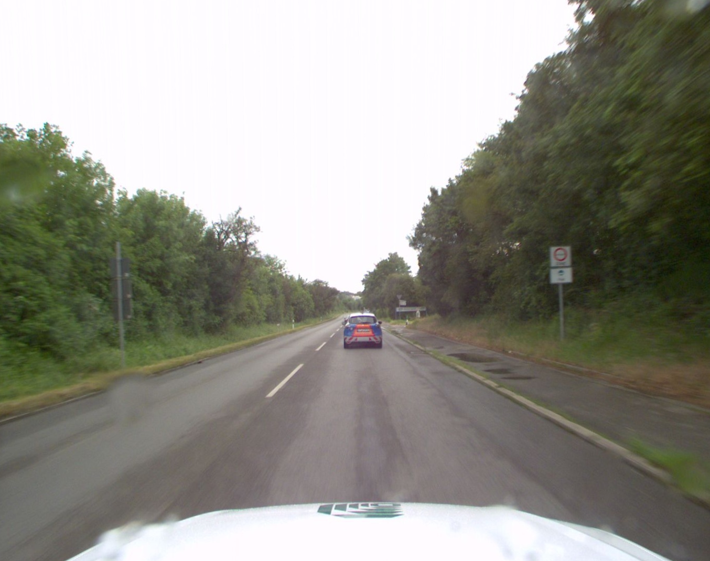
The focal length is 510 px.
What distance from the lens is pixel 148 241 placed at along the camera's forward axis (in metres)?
27.1

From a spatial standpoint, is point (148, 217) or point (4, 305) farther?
point (148, 217)

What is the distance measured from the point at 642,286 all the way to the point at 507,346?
15.5 feet

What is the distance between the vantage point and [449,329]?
91.8 feet

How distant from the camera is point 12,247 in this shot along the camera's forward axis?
15.7m

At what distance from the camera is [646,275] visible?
1381 centimetres

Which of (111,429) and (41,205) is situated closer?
(111,429)

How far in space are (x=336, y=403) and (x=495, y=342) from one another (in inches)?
467

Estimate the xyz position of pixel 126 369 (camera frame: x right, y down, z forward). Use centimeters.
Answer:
(-672, 260, 1474)

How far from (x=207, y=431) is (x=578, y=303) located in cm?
1394

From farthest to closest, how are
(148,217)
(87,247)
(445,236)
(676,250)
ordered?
(445,236)
(148,217)
(87,247)
(676,250)

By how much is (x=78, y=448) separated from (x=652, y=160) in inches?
348

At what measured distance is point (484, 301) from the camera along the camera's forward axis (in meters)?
26.9

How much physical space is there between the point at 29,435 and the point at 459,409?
5.71 meters

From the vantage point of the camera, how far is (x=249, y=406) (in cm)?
831

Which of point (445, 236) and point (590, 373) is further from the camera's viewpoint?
point (445, 236)

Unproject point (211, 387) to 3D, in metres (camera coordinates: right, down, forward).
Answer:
(-3.25, 2.39, 11.33)

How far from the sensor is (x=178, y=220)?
3191 centimetres

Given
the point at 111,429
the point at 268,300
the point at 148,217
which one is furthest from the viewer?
the point at 268,300

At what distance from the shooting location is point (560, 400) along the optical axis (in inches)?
315

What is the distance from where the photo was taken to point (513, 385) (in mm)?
9335

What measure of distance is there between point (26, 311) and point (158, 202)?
14048mm

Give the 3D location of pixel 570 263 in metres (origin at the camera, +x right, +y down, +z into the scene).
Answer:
(6.20, -0.44, 14.75)
